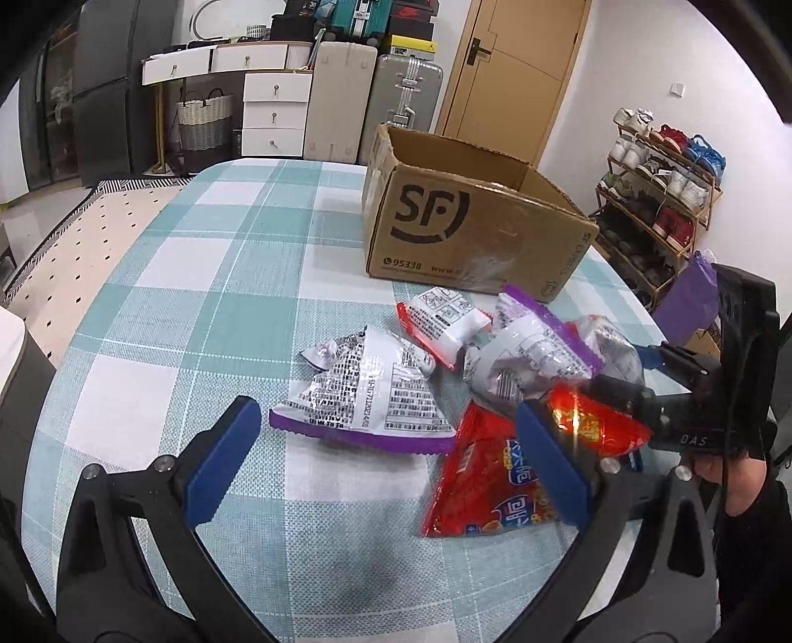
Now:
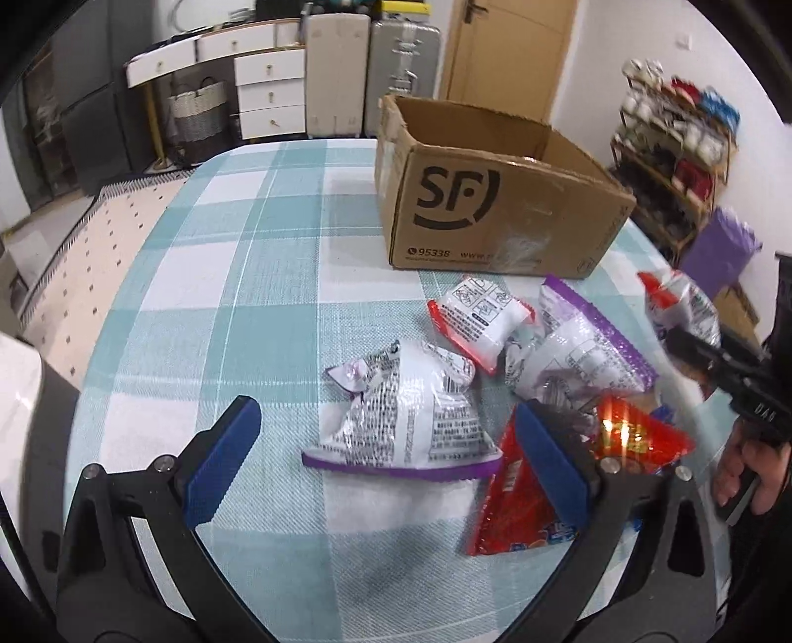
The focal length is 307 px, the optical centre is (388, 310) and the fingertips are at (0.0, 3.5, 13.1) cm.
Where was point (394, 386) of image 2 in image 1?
[358, 355]
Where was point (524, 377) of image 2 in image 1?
[480, 369]
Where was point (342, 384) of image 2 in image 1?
[313, 361]
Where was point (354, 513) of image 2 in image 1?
[313, 481]
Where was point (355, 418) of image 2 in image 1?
[321, 380]
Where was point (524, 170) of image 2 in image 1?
[491, 193]
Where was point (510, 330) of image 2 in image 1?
[470, 334]
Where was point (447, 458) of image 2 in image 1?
[403, 427]
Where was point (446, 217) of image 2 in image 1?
[420, 232]
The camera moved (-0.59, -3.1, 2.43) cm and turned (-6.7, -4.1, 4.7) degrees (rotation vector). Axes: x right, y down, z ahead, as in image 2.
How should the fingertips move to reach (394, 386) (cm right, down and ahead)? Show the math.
Same point in image 1: (358, 355)
Lens distortion: small
With the camera's turn undone = (358, 355) rotated by (6.7, 4.1, -4.7) degrees = (383, 320)
Parallax in y = 320 - 386 = -66 px
Pixels from centre = 320 - 310 = 10 px
Depth = (focal length * move down - pixels from centre * move ahead) / parallax = (307 * (-3.1) - 10 * 2.43) / (-66) = (-951.7 - 24.3) / (-66) = -976 / (-66) = 14.8 cm
Right of the camera = (x - centre x) * depth / focal length = (394 - 388) * 14.8 / 307 = 0.3 cm
Down from the camera = (y - centre y) * depth / focal length = (386 - 310) * 14.8 / 307 = 3.7 cm
From the fingertips = (right, down, depth) - fingertips = (0.3, 3.7, 14.8) - (0.0, 3.5, 13.1) = (0.3, 0.2, 1.7) cm
Between the fingers? no
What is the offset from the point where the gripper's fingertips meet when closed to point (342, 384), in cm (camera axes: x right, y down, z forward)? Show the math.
Same point in image 1: (313, 361)
Lens distortion: small
With the camera's turn undone = (313, 361) rotated by (6.7, 4.1, -4.7) degrees = (340, 329)
Parallax in y = 329 - 384 = -55 px
Pixels from centre = 329 - 310 = 19 px
Depth = (focal length * move down - pixels from centre * move ahead) / parallax = (307 * (-3.1) - 19 * 2.43) / (-55) = (-951.7 - 46.17) / (-55) = -997.87 / (-55) = 18.1 cm
Right of the camera: about -2.8 cm
Down from the camera: about 4.5 cm
From the fingertips = (right, down, depth) - fingertips = (-2.8, 4.5, 18.1) - (0.0, 3.5, 13.1) = (-2.8, 1.0, 5.0) cm
Between the fingers? no
